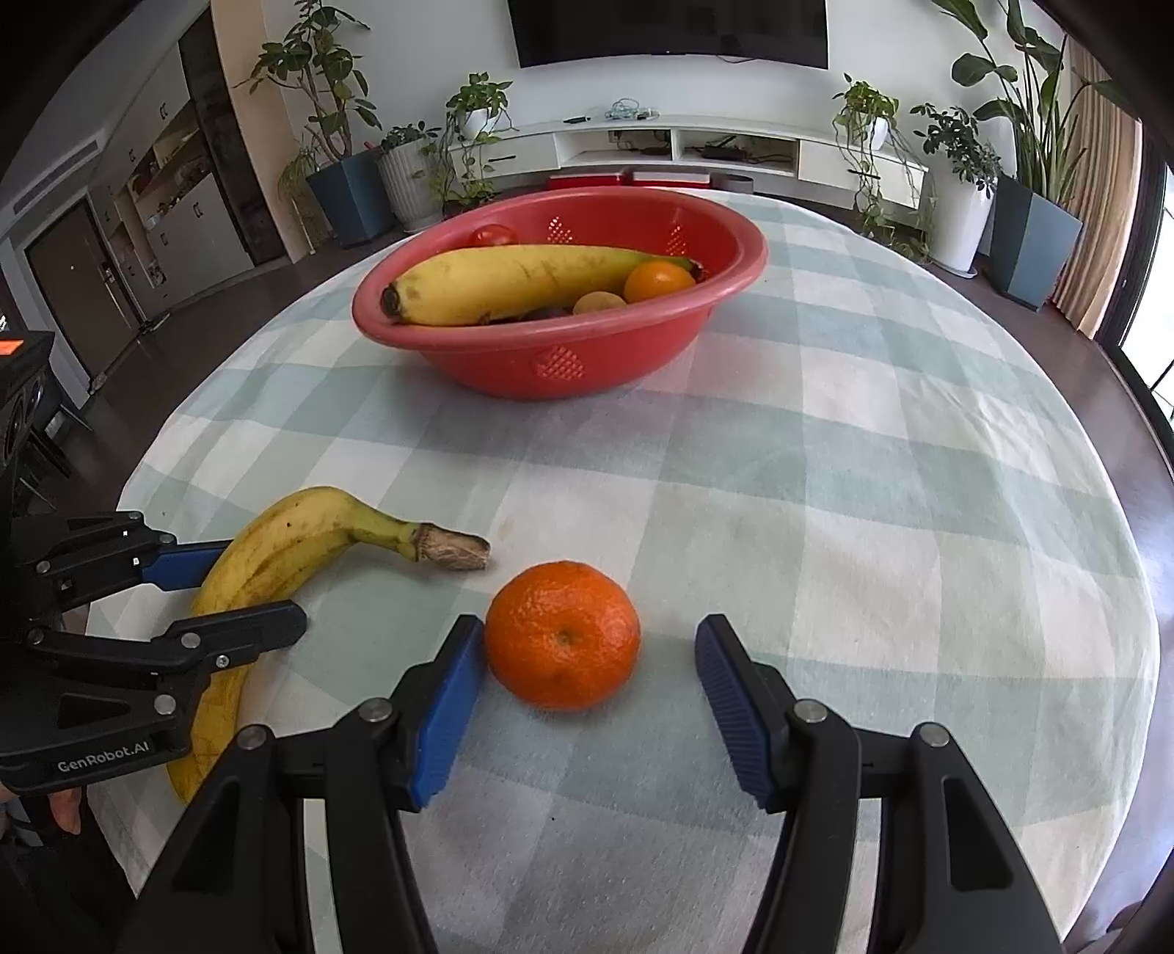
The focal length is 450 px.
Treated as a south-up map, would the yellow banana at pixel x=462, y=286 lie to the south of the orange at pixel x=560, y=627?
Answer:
Yes
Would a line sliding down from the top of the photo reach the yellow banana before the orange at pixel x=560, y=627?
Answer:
Yes
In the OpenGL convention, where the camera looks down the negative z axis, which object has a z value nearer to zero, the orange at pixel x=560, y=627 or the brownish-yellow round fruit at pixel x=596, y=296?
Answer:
The orange
